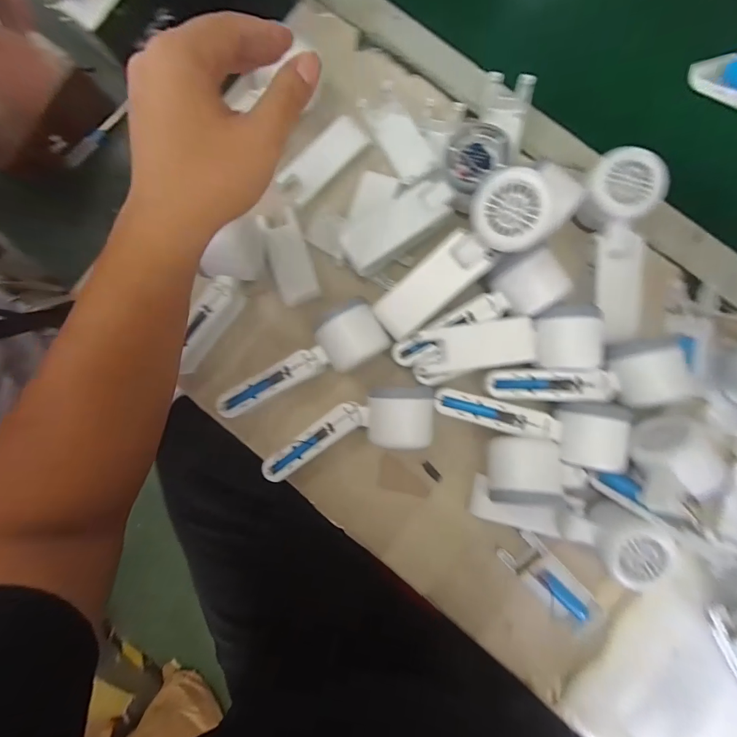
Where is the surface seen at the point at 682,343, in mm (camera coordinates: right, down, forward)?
(284, -23, 338)

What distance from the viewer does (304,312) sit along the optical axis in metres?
0.374

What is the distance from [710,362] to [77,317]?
50.9cm

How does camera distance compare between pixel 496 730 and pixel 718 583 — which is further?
pixel 496 730

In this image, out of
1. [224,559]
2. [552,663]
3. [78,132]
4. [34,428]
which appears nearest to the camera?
[34,428]

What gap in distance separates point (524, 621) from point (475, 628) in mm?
47

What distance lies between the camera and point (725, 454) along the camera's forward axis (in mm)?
343

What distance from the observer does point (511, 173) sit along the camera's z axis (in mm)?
269

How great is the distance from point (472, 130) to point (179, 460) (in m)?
0.488

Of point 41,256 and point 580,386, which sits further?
point 41,256

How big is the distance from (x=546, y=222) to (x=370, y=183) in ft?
0.593

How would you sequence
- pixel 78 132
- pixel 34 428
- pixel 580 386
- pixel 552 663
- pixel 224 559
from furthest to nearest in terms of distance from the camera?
pixel 224 559 > pixel 78 132 > pixel 552 663 > pixel 580 386 > pixel 34 428

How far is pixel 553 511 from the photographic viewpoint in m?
0.337

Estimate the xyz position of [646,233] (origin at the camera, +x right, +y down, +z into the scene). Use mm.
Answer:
(266, -129, 357)

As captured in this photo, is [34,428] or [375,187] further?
[375,187]

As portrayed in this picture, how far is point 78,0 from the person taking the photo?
1.051ft

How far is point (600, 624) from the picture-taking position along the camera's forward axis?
34.6 centimetres

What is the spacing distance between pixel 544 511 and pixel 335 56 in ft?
1.593

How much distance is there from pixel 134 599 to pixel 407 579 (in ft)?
3.750

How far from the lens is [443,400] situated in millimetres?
333

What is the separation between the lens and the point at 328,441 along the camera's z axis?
1.102 feet

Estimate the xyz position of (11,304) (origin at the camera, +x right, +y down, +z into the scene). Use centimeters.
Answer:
(-50.5, -9.0, 52.9)

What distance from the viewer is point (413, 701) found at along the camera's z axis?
474mm
